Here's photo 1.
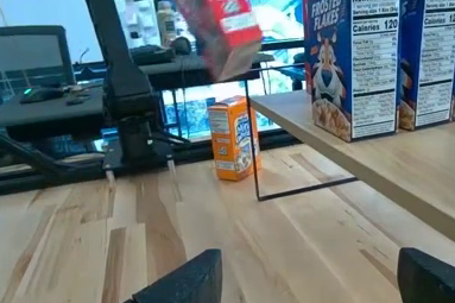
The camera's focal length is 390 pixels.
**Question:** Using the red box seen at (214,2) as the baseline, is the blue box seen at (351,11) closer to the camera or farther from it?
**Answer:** Closer

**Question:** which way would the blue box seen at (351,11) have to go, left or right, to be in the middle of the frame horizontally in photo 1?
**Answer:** Left

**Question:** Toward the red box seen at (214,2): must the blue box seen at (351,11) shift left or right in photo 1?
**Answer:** Left

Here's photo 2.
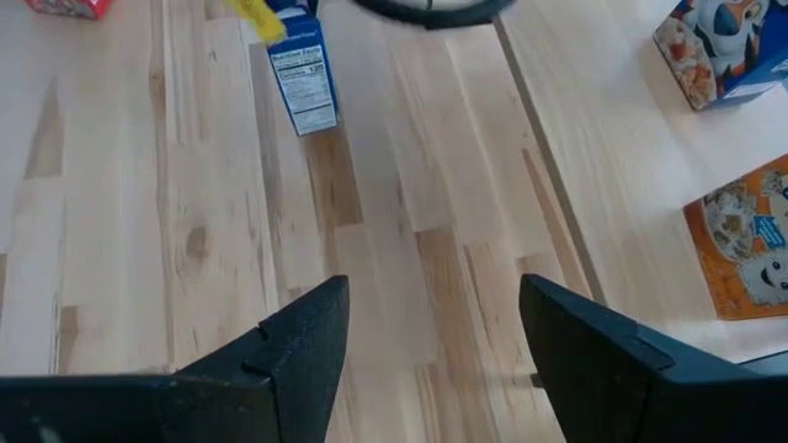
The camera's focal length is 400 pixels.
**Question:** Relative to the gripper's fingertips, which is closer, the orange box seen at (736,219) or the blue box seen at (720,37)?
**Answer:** The orange box

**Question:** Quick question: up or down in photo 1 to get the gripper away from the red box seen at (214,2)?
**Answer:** Down

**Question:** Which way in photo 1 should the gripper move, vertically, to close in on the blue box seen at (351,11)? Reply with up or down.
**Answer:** Up

